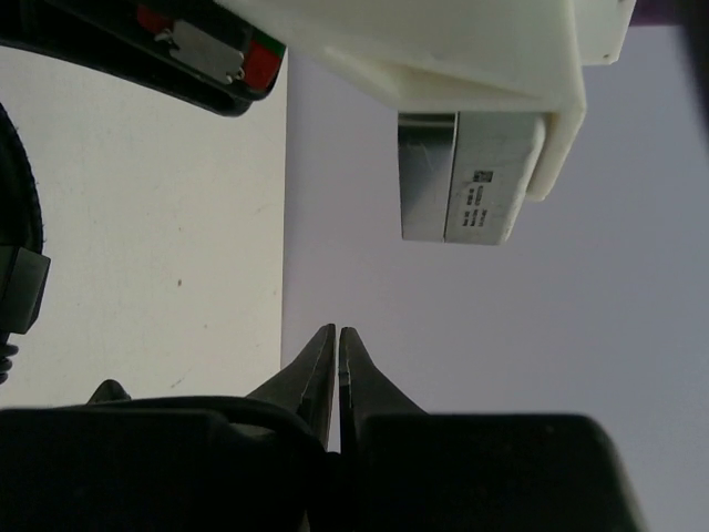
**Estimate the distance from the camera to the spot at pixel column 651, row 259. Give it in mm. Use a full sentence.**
The spot at pixel column 651, row 259 sits 504 mm from the camera.

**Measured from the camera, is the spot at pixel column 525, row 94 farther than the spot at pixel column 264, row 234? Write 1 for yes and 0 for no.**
0

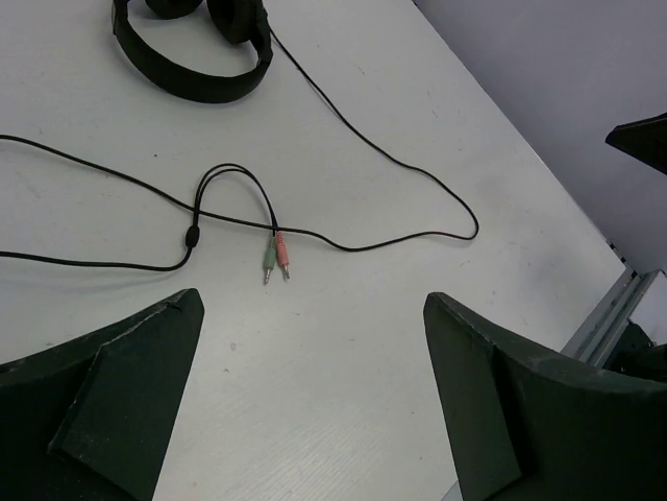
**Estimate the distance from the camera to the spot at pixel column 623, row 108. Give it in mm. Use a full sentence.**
The spot at pixel column 623, row 108 sits 640 mm from the camera.

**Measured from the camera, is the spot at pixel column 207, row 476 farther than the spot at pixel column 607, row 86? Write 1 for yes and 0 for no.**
0

